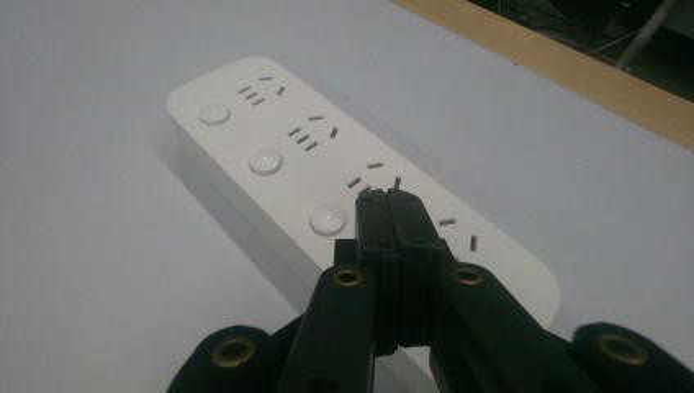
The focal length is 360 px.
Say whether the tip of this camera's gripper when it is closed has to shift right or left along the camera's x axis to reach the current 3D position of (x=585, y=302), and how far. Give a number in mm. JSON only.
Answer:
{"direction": "right", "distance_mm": 103}

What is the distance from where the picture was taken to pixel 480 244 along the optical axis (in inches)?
5.61

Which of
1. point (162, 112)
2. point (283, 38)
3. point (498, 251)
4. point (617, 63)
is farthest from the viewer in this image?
point (617, 63)

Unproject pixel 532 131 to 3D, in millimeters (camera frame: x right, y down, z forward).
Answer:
(121, -42, 230)

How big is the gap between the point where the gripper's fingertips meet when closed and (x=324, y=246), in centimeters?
3.5

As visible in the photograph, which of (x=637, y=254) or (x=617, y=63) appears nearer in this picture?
(x=637, y=254)

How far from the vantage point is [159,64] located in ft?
0.816

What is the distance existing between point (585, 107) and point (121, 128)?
30.4 centimetres

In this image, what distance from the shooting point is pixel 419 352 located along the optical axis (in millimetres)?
97

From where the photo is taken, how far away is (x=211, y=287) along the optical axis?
15.9 cm

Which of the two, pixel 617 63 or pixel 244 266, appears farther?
pixel 617 63

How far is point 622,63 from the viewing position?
1.263 m

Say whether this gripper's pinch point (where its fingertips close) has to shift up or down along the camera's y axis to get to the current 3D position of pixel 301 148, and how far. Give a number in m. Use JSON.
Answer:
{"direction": "up", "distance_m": 0.029}

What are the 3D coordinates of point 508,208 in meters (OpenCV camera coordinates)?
(0.088, 0.007, 0.194)

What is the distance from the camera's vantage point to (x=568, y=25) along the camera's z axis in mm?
1511

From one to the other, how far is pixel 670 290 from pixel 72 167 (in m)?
0.312

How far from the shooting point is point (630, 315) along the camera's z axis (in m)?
0.162

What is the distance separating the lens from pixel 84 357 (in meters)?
0.139

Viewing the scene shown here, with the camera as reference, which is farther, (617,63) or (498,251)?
(617,63)

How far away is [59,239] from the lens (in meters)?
0.167

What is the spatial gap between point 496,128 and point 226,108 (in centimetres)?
16.6

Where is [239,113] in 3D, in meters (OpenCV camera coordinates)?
(-0.054, -0.042, 0.179)

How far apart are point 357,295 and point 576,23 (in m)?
1.850

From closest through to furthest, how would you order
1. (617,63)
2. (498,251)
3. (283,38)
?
(498,251) < (283,38) < (617,63)

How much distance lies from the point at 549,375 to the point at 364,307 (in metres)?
0.028

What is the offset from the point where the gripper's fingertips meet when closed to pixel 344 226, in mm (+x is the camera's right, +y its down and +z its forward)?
(-10, 6, 32)
